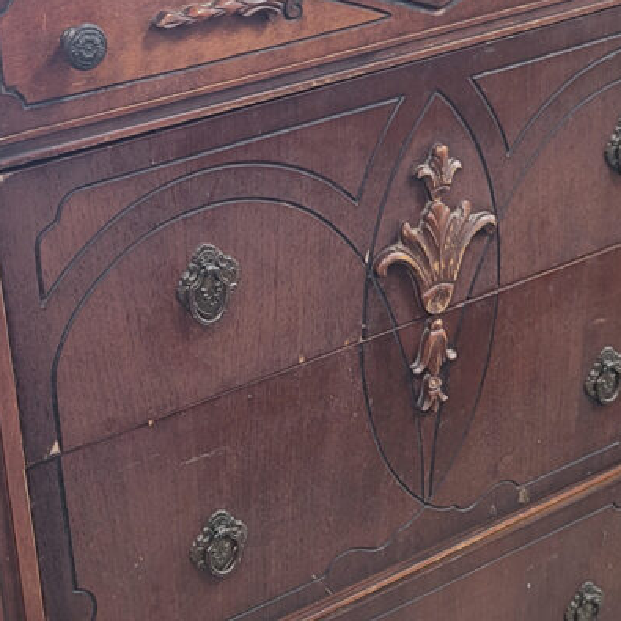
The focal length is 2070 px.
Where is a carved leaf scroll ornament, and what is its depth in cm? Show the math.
Position in the image: (434, 268)
Edges: (428, 414), (444, 146)
Span in pixels = √((444 − 428)² + (414 − 146)²) = 268 px
Real span ≈ 23.5 cm
Depth = focal length × real span / span in pixels = 2070 × 23.5 / 268 = 181.5 cm
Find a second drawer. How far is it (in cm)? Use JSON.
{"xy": [365, 436], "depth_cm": 185.5}
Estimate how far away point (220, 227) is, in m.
1.673
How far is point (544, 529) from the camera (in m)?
2.063
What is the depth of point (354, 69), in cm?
168.7
